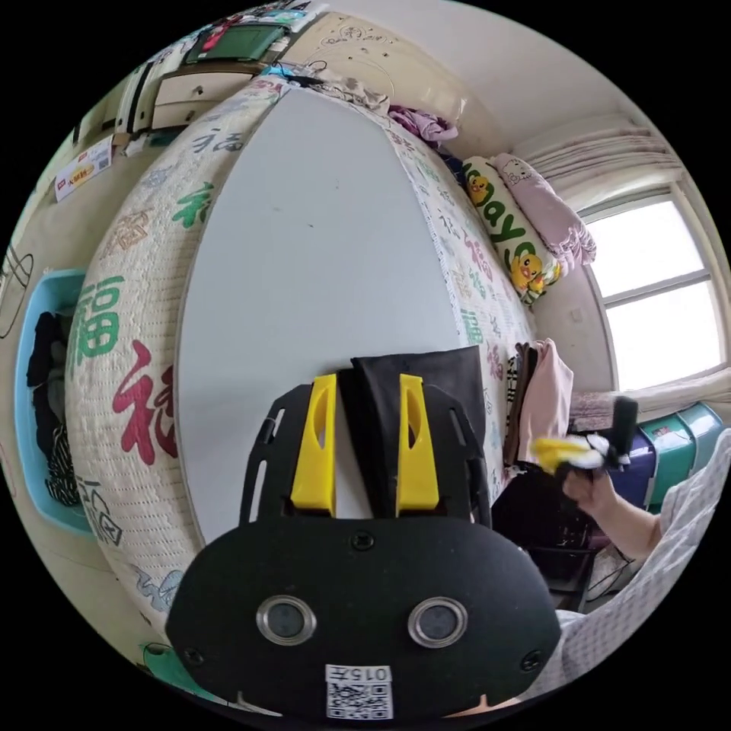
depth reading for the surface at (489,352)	0.53 meters
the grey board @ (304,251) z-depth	0.23 meters
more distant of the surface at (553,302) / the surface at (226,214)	the surface at (553,302)
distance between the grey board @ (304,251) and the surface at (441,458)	0.26 meters
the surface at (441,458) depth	0.07 meters
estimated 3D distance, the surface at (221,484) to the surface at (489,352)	0.61 meters
